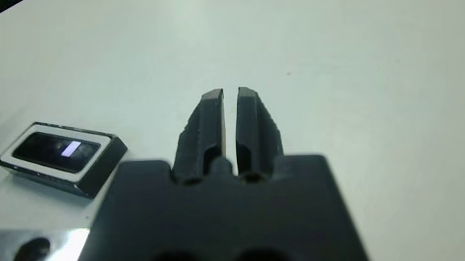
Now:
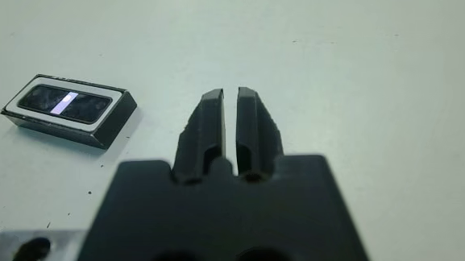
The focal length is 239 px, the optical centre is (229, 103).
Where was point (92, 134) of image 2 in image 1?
[76, 184]
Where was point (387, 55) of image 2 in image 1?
[390, 82]
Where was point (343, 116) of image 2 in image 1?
[345, 154]
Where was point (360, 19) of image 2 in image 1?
[359, 46]
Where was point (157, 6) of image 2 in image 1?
[156, 46]
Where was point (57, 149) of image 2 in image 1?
[47, 199]
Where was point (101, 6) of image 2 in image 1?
[104, 48]
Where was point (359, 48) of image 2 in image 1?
[359, 77]
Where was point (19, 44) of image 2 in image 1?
[25, 90]
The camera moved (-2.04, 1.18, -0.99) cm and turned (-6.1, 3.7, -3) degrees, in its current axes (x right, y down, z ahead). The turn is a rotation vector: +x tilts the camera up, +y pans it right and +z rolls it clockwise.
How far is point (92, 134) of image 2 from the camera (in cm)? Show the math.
In image 1: (76, 184)
Lens distortion: small
Without the rotation = (76, 184) rotated by (6.1, -3.7, 3) degrees = (55, 151)
Shift in x = 55 − 92 = -37 px
Pixels from centre = 55 − 229 = -174 px
Depth = (focal length × move right − pixels from centre × move ahead) / shift = (239 × (-2.04) − (-174) × (-0.99)) / (-37) = (-487.56 − 172.26) / (-37) = -659.82 / (-37) = 17.8 cm
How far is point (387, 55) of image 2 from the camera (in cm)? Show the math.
In image 1: (390, 82)
Lens distortion: small
Without the rotation = (390, 82) rotated by (6.1, -3.7, 3) degrees = (372, 65)
Shift in x = 372 − 387 = -15 px
Pixels from centre = 372 − 229 = 143 px
Depth = (focal length × move right − pixels from centre × move ahead) / shift = (239 × (-2.04) − 143 × (-0.99)) / (-15) = (-487.56 − (-141.57)) / (-15) = -345.99 / (-15) = 23.1 cm
